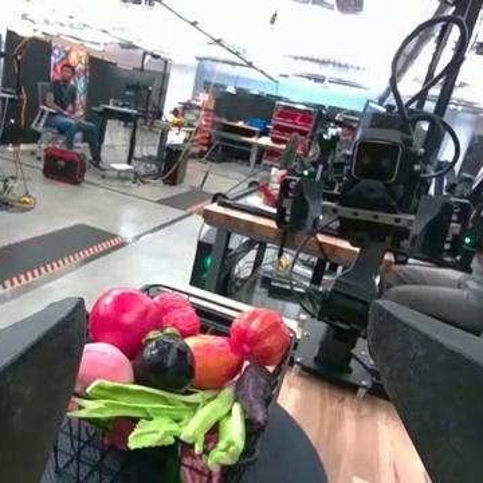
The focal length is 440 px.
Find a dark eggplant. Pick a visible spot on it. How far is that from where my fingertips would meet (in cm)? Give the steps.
Where the fingertips would meet: pixel (237, 321), depth ≈ 11.0 cm
Dark eggplant: pixel (163, 364), depth ≈ 42.4 cm
Forward = object depth - fingertip depth = 42.4 - 11.0 = 31.4 cm
Right of the fingertips ≈ -4.4 cm
Down from the fingertips ≈ 9.7 cm
Straight-line distance = √(forward² + right² + down²) = √(31.4² + (-4.4)² + 9.7²) = 33.2 cm
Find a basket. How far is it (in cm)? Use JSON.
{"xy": [91, 462], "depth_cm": 46.6}
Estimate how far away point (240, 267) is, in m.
2.68
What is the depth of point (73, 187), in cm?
519.8
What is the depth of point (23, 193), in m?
4.31
